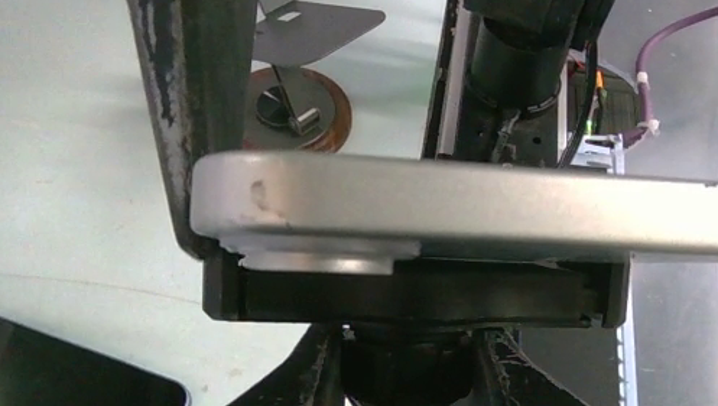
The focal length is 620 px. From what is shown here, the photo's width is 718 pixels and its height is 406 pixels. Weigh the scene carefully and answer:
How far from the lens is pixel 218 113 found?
9.6cm

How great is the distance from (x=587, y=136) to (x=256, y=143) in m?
0.230

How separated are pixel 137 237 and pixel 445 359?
32.0 centimetres

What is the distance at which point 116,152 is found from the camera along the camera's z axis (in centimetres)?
42.9

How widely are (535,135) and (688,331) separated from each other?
0.539 ft

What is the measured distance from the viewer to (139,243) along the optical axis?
389 mm

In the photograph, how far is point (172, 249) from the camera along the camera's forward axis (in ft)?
1.268

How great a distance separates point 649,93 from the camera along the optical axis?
454mm

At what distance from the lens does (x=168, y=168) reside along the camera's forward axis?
0.302ft

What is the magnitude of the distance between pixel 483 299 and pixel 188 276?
0.998 ft

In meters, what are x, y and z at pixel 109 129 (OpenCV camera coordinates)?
(-0.166, -0.049, 0.442)

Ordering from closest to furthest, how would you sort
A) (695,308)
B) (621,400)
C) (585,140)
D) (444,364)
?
(444,364)
(621,400)
(695,308)
(585,140)

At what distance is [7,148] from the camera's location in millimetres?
432

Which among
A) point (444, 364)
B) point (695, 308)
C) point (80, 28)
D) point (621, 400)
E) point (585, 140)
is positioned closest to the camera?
point (444, 364)

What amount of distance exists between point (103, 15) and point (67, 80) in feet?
0.235

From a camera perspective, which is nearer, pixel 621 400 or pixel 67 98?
pixel 621 400

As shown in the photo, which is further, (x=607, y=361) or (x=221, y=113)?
(x=607, y=361)

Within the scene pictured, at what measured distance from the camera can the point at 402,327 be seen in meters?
0.104

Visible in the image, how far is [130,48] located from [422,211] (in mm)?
479

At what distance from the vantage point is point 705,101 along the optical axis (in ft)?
1.499

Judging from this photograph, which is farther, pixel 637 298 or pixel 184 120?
pixel 637 298

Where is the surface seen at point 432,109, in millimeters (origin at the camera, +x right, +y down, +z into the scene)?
(56, -69, 461)

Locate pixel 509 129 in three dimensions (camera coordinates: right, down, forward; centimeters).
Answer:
(10.4, -5.0, 42.1)
